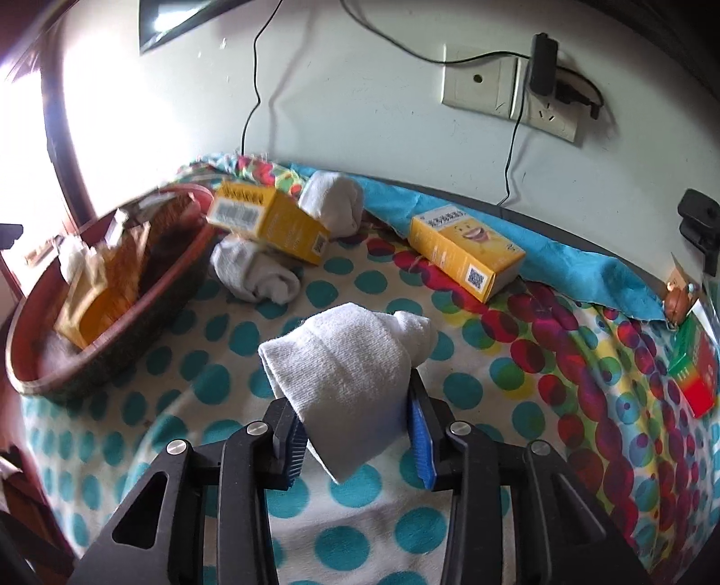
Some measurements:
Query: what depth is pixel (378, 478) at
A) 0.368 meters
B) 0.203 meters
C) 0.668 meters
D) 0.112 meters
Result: D
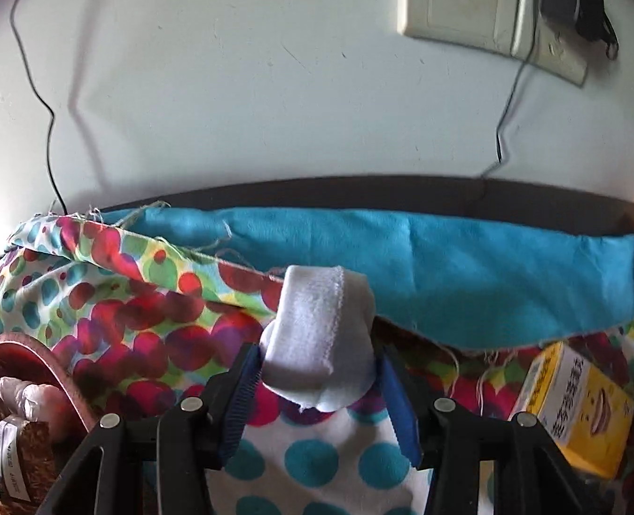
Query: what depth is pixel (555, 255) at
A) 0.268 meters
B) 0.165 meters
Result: B
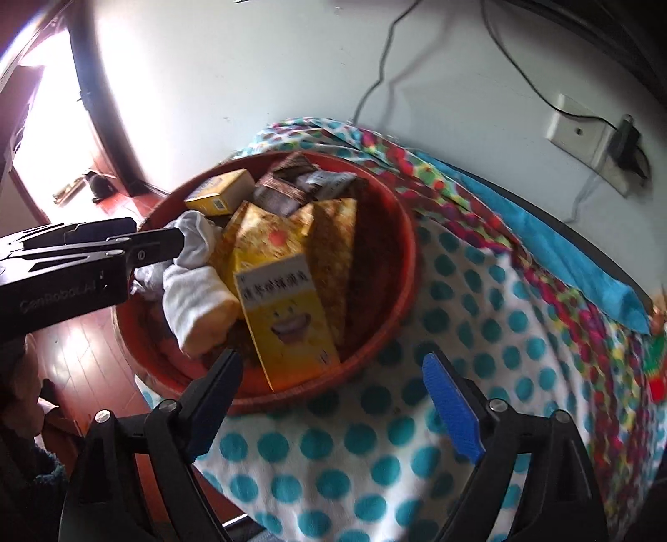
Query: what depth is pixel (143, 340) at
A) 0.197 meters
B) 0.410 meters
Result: A
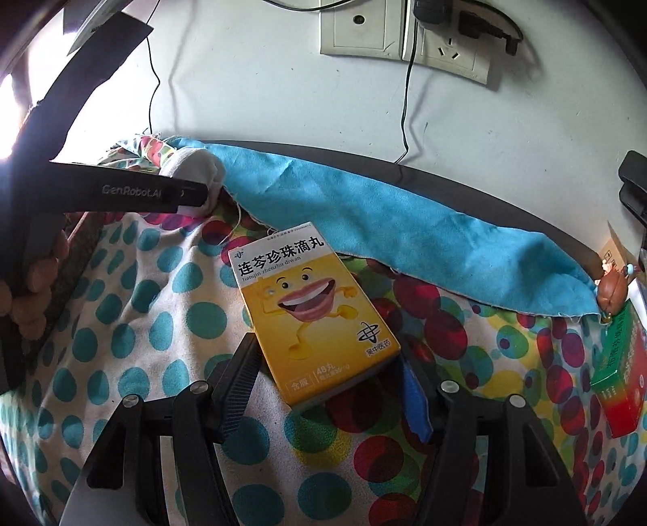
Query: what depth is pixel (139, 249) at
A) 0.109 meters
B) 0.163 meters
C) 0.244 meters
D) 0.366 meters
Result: B
